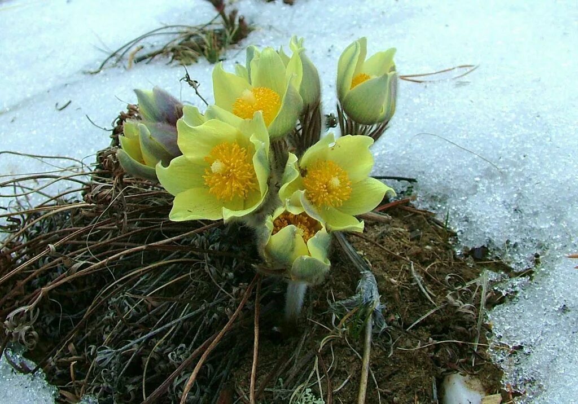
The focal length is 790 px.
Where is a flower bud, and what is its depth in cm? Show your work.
Location: (152, 134)
Opposite edges: (131, 174), (172, 96)
Apparent size = √((172 − 131)² + (174 − 96)²) = 88 px
Real size ≈ 4.0 cm
Depth = focal length × real size ÷ apparent size = 790 × 4.0 ÷ 88 = 35.9 cm
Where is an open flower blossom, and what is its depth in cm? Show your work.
Location: (218, 167)
Opposite edges: (174, 219), (262, 115)
Apparent size = √((262 − 174)² + (219 − 115)²) = 136 px
Real size ≈ 5.9 cm
Depth = focal length × real size ÷ apparent size = 790 × 5.9 ÷ 136 = 34.3 cm
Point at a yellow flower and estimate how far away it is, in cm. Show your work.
Location: (333, 182)
Opposite edges: (279, 192), (390, 188)
Apparent size = √((390 − 279)² + (192 − 188)²) = 111 px
Real size ≈ 4.8 cm
Depth = focal length × real size ÷ apparent size = 790 × 4.8 ÷ 111 = 34.2 cm
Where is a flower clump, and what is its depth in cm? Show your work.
Location: (270, 152)
Opposite edges: (120, 162), (372, 143)
Apparent size = √((372 − 120)² + (162 − 143)²) = 253 px
Real size ≈ 11.0 cm
Depth = focal length × real size ÷ apparent size = 790 × 11.0 ÷ 253 = 34.3 cm
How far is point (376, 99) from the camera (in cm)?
36.0
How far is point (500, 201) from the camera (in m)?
0.440
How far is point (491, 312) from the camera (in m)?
0.400
